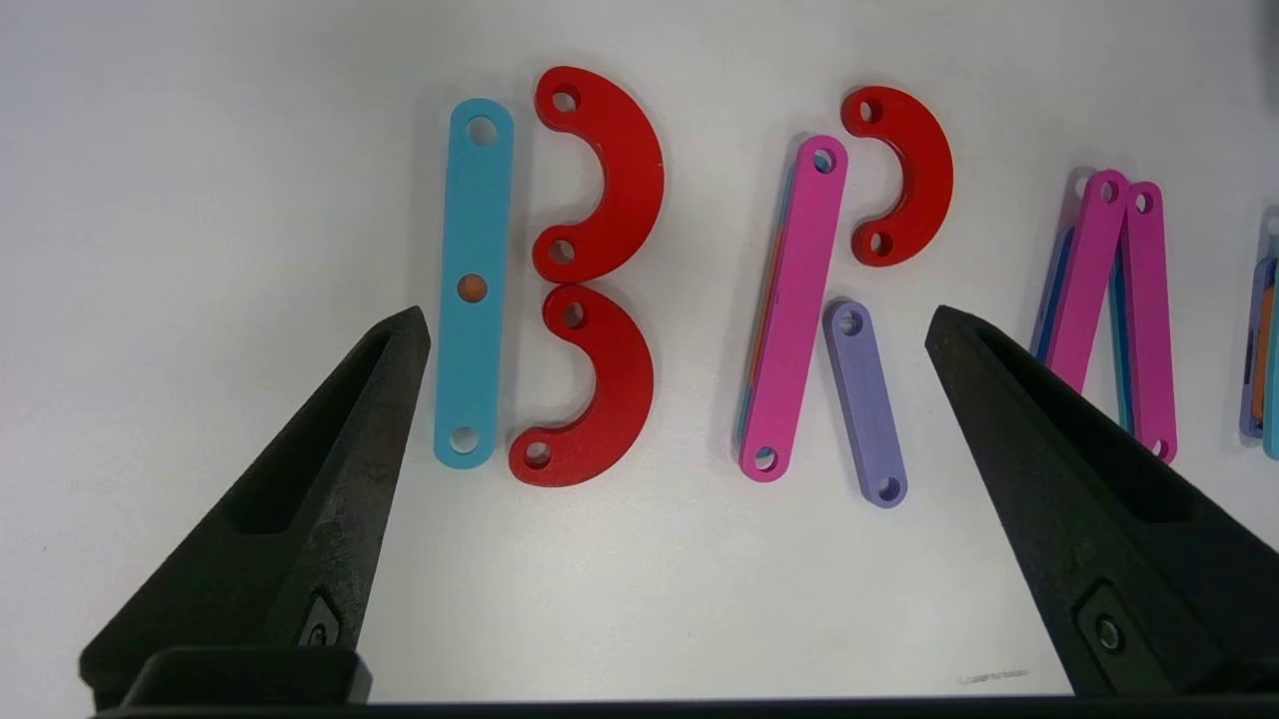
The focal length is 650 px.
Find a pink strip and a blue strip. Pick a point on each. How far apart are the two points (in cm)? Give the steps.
Pink strip: pixel (805, 243), depth ≈ 23.9 cm
Blue strip: pixel (477, 181), depth ≈ 20.6 cm
Gap across the image ≈ 11.5 cm
Depth gap = 23.9 - 20.6 = 3.3 cm
Total distance = √(gap across the image² + depth gap²) = √(11.5² + 3.3²) = 12.0 cm
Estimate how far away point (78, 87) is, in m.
0.189
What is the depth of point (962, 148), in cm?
26.4
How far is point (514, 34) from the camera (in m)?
0.217
